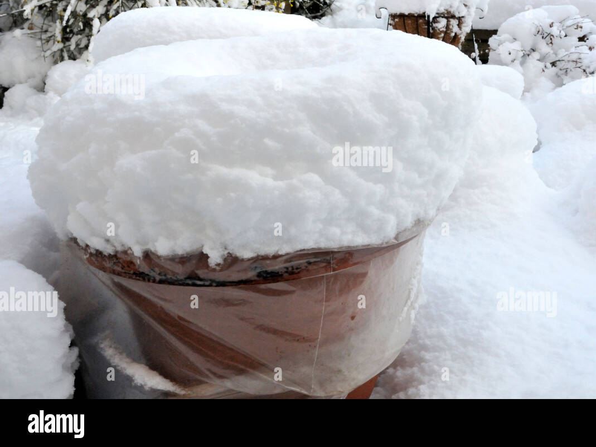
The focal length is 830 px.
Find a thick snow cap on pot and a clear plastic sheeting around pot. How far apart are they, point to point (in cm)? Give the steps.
Thick snow cap on pot: pixel (260, 144), depth ≈ 94.5 cm
Clear plastic sheeting around pot: pixel (238, 321), depth ≈ 101.3 cm
Gap across the image ≈ 21.6 cm
Depth gap = 101.3 − 94.5 = 6.8 cm
Straight-line distance = √(gap across the image² + depth gap²) = √(21.6² + 6.8²) = 22.6 cm
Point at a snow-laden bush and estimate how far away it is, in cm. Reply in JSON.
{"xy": [552, 47], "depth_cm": 348.7}
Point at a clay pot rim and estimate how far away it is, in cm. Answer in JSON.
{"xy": [234, 265], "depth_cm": 95.8}
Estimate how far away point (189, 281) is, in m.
0.971
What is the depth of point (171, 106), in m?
0.960
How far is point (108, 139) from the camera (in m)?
0.971
